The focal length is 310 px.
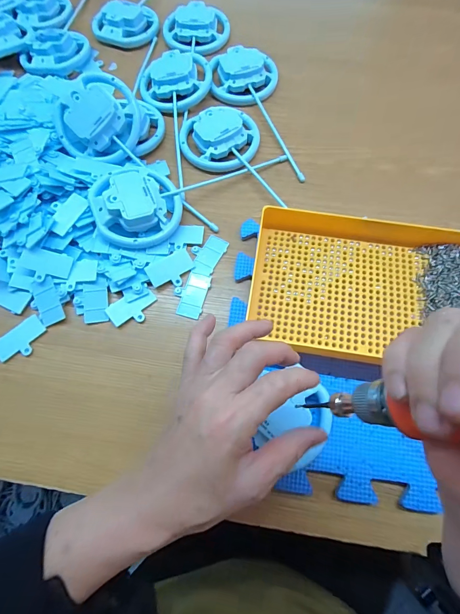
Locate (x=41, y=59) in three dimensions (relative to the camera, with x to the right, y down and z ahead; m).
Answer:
(-0.279, -0.367, 0.463)

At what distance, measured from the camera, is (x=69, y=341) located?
0.33 metres

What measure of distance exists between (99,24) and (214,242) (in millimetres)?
444

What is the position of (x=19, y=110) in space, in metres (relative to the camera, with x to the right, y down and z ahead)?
(-0.281, -0.262, 0.417)

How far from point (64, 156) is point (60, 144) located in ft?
0.07

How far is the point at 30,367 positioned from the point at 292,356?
0.883 feet

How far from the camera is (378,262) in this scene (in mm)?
340

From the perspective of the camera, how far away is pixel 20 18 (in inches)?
19.84

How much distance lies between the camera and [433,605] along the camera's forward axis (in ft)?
0.57

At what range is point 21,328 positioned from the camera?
32.7 cm

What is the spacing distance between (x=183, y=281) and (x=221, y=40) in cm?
42.3

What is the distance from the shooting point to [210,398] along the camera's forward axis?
19.1 cm

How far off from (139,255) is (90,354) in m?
0.12

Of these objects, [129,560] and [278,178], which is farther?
[278,178]

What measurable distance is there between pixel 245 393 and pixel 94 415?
0.20m

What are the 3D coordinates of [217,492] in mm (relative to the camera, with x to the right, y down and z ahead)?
(-7, 104, 176)

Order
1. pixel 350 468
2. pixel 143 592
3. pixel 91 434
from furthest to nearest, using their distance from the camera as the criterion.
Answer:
1. pixel 91 434
2. pixel 350 468
3. pixel 143 592

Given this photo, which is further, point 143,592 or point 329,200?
point 329,200

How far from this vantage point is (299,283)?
1.085 ft

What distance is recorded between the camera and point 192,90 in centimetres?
44.2

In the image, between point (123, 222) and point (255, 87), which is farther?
point (255, 87)

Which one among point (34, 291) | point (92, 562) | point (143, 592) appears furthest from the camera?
point (34, 291)

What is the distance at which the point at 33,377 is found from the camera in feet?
1.05
